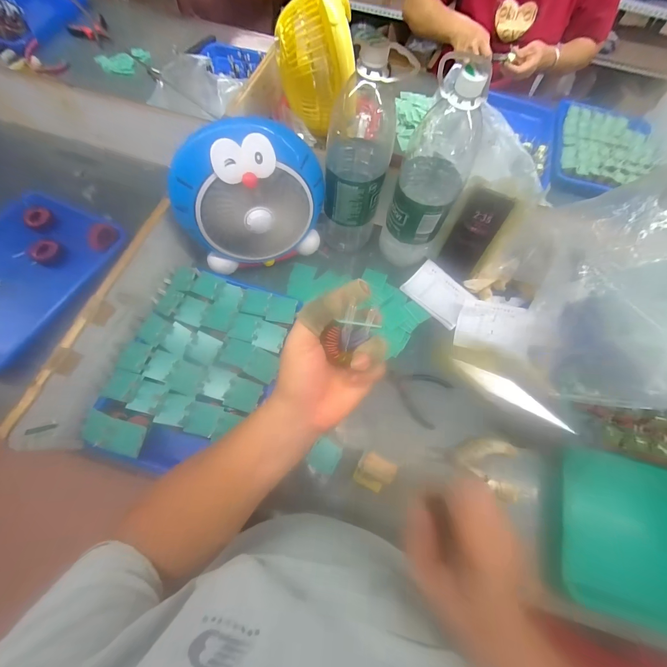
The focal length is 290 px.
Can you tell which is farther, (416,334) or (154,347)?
(416,334)

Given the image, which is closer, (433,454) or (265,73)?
(433,454)

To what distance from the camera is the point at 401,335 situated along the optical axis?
1.788ft

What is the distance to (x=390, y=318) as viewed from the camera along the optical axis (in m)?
0.545

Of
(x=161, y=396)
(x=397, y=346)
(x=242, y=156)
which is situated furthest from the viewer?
(x=397, y=346)

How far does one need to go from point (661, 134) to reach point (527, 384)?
0.811 metres

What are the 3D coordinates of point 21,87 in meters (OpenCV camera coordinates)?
(-0.656, -0.518, 0.612)

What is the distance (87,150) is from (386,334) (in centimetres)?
80.0

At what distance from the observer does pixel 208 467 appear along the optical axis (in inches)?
11.11

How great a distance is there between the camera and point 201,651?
0.175m

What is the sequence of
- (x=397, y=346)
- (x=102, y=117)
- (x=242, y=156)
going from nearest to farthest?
(x=242, y=156) → (x=397, y=346) → (x=102, y=117)

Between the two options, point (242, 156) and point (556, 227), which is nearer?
point (242, 156)

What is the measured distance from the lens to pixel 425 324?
560 mm

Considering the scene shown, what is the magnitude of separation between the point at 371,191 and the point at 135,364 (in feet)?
1.523

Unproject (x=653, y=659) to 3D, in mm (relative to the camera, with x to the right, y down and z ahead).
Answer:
(623, 635, 566)

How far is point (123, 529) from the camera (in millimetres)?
282

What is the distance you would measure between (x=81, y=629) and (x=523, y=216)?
69.9 cm

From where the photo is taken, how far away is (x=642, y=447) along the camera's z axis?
1.489 feet

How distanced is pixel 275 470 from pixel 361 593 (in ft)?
0.491

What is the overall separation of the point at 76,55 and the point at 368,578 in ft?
4.922

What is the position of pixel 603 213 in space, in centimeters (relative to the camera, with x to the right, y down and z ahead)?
(41.6, -18.5, 44.8)

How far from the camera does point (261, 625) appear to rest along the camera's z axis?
0.648 feet

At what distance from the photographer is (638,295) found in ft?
1.442
